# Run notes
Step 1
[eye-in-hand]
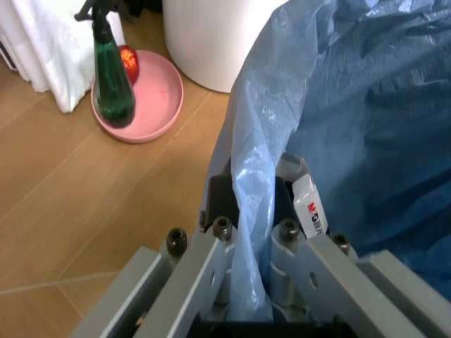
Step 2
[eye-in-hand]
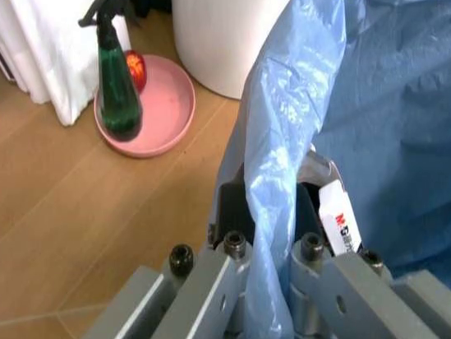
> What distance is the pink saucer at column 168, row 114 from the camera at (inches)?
Its depth is about 22.9 inches.
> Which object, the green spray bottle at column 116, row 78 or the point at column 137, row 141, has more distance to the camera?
Probably the point at column 137, row 141.
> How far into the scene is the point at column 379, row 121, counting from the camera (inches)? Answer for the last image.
The camera is 7.6 inches from the point at column 379, row 121.
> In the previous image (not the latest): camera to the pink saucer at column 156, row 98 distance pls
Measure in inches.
Looks like 21.8 inches.
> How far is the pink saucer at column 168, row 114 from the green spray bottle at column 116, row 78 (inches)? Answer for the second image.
Looks like 5.2 inches.
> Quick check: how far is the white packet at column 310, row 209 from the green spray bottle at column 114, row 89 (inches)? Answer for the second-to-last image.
It's about 16.8 inches.
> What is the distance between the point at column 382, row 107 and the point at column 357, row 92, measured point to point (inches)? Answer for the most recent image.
Close to 0.9 inches.
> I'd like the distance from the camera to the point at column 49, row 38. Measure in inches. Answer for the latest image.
The depth is 17.7 inches.
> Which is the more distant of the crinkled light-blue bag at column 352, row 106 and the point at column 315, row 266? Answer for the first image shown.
Farther: the crinkled light-blue bag at column 352, row 106
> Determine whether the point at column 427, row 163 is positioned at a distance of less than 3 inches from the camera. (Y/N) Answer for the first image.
N.
